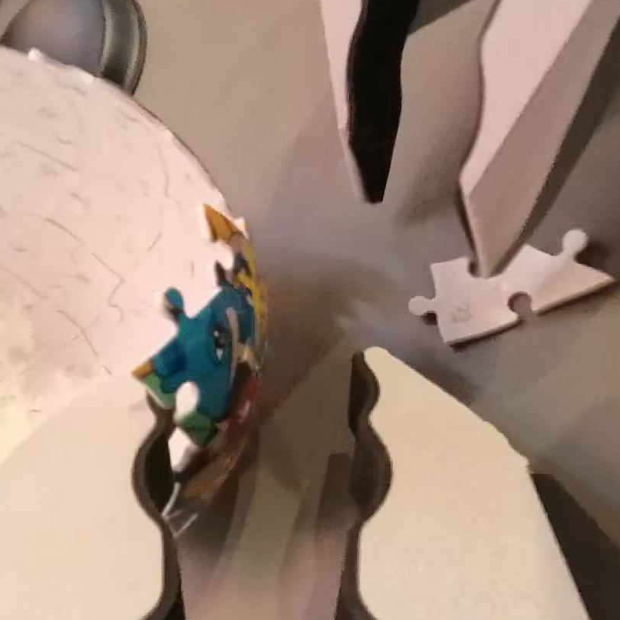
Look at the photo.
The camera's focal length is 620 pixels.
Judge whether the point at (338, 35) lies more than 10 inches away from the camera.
No
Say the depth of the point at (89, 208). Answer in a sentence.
Relative to the camera, the point at (89, 208) sits at a depth of 6.6 inches.
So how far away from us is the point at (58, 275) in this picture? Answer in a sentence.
The distance between the camera and the point at (58, 275) comes out to 7.2 inches.
